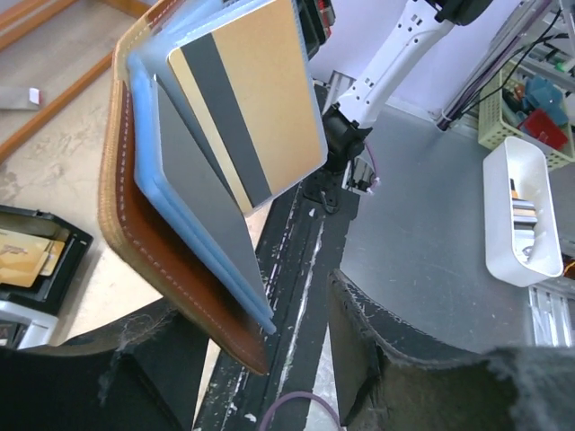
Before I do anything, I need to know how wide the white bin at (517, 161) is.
13.2 centimetres
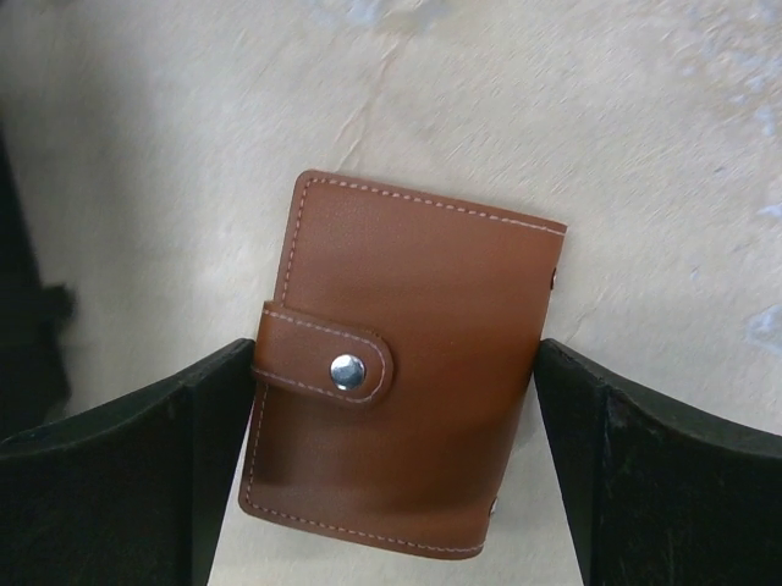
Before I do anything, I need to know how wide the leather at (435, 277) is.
7.7 centimetres
